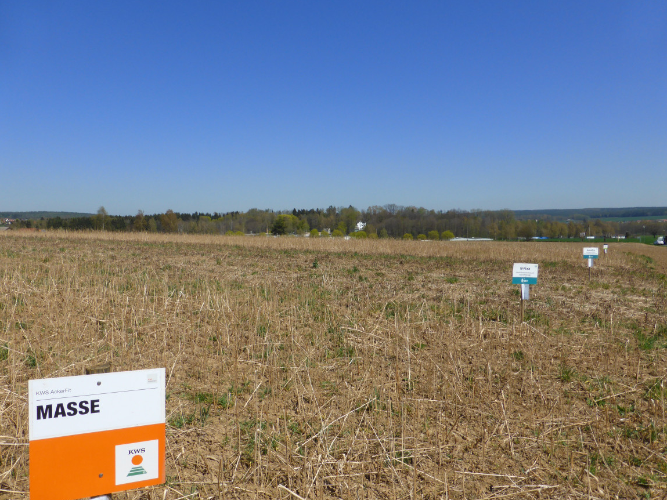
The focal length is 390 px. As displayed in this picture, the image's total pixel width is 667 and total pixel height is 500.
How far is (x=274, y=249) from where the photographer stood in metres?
25.0

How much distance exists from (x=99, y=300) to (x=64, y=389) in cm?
667

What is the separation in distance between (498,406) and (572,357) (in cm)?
238

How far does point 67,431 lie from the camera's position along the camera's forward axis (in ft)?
5.42

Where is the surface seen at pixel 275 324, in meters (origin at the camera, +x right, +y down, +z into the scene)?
(-0.98, 1.27, 6.64)

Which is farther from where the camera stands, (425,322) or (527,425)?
(425,322)

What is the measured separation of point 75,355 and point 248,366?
81.8 inches

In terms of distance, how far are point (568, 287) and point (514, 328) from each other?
25.4ft

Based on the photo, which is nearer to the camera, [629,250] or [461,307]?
[461,307]

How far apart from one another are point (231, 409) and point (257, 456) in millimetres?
957

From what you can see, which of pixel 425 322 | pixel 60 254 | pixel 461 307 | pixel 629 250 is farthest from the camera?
pixel 629 250

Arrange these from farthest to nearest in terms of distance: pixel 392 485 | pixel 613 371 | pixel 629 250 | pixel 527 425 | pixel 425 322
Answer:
pixel 629 250, pixel 425 322, pixel 613 371, pixel 527 425, pixel 392 485

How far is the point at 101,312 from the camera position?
6695 millimetres

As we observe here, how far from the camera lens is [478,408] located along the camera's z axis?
13.9 feet

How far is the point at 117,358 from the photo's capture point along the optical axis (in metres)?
4.94

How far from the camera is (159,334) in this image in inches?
233

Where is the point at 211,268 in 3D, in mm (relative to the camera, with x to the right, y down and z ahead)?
(-4609, 698, 14721)

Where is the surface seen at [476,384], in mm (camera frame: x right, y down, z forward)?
(1676, 1583, 4612)

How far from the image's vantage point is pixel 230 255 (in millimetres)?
20253

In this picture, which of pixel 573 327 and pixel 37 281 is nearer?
pixel 573 327

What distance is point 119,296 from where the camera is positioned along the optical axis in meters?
7.53

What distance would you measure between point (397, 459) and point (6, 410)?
3437mm

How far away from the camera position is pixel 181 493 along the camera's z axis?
283 cm
